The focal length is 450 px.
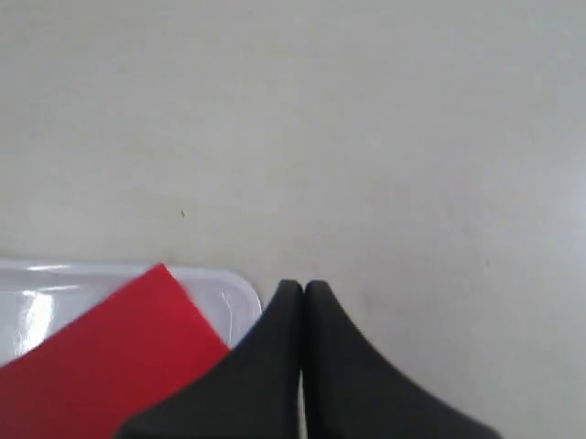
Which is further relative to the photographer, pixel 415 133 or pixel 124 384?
pixel 415 133

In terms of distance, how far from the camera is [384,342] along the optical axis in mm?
337

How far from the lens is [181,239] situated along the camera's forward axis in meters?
0.317

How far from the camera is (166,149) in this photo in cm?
33.0

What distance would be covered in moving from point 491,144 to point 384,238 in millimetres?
146

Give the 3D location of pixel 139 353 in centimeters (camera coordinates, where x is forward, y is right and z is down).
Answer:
(27.7, -9.3, 9.3)

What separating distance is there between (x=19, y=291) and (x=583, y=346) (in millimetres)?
429

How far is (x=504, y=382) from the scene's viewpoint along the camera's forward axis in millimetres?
353

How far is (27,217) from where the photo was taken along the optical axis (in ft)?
0.966

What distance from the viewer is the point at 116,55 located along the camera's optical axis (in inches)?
13.45

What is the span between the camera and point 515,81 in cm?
44.4

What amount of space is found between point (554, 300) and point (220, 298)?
28.3 cm

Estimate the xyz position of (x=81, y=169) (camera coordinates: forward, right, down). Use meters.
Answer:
(0.311, -0.144, -0.021)

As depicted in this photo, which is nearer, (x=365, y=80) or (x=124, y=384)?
(x=124, y=384)

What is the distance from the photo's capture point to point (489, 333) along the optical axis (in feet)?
1.185

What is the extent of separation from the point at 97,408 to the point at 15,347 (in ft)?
0.207

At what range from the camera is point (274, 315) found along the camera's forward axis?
0.095 meters

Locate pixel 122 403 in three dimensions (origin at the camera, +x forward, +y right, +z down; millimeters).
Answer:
(267, -99, 119)

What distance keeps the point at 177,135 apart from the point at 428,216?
0.693 ft

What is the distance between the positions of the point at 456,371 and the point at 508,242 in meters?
0.120

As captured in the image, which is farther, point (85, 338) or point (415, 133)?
point (415, 133)
